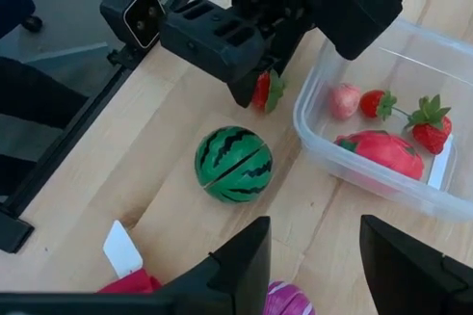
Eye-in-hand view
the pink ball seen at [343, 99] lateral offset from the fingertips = 0.043 m right.
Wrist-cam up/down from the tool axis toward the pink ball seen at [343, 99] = Up.
